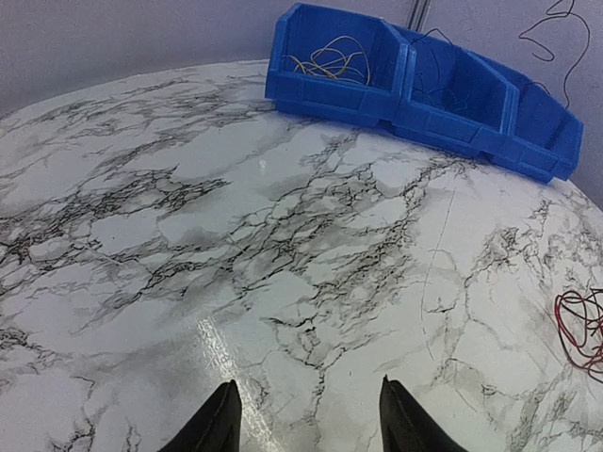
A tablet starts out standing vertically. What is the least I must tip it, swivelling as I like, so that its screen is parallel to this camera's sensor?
46°.
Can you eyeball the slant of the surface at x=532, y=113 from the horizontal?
89°.
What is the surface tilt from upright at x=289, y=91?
1°.
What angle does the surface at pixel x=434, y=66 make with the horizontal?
88°.
